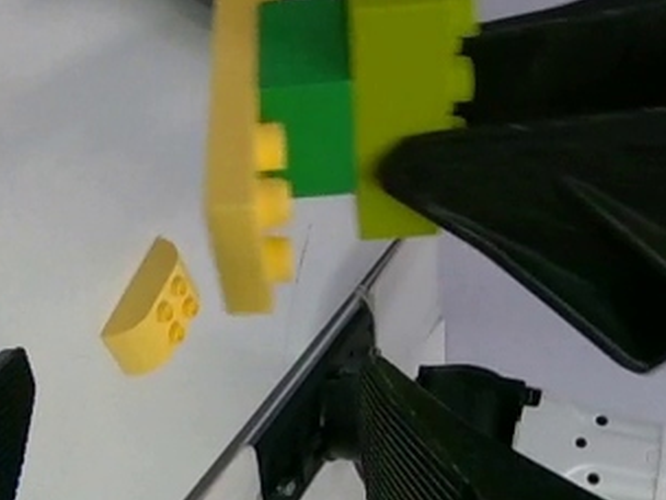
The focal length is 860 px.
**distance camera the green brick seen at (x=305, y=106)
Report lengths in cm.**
Maybe 16.9 cm.

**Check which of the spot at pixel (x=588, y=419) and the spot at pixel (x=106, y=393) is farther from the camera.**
The spot at pixel (x=588, y=419), by depth.

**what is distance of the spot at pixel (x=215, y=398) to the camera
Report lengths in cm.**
Close to 49.5 cm.

